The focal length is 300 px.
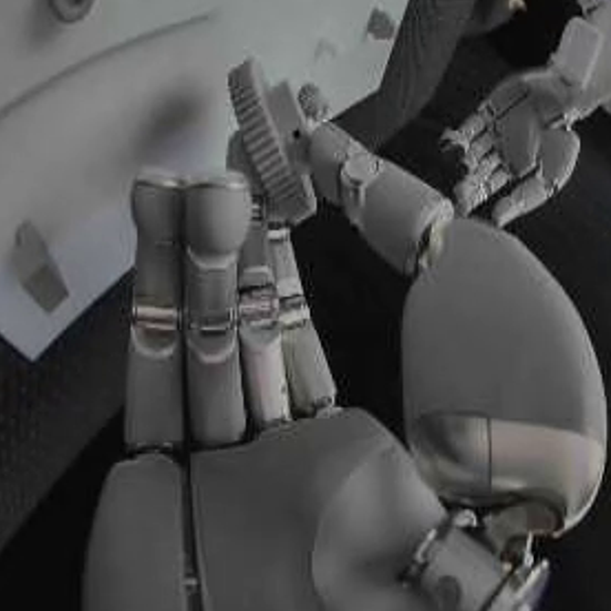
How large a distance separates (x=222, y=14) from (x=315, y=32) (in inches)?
3.39

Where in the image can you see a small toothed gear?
[268,129]

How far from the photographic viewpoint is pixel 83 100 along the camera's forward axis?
3.46 inches

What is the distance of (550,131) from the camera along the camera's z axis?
178 millimetres

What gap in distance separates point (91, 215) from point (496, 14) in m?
1.694

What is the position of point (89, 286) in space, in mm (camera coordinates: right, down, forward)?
(-125, -4, 150)

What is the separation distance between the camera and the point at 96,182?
116 millimetres

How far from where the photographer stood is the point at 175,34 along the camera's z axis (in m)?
0.101

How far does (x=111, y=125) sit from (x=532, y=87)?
31.0cm

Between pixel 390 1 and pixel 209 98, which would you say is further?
pixel 390 1

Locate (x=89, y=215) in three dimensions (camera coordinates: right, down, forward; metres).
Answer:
(-0.108, -0.030, 0.124)

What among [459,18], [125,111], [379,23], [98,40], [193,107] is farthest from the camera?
[459,18]

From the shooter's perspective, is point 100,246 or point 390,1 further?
point 390,1

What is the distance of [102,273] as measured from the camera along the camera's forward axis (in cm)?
15.3

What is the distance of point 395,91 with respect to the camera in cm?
39.5

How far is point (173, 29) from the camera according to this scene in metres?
0.099

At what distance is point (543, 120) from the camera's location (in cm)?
18.1

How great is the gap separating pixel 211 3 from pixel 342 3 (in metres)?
0.121
